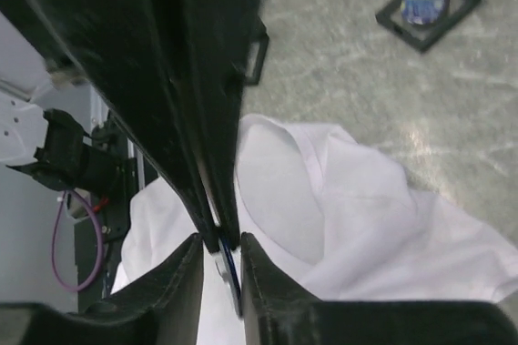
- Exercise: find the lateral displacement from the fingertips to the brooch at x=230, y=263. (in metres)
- right: 0.004 m
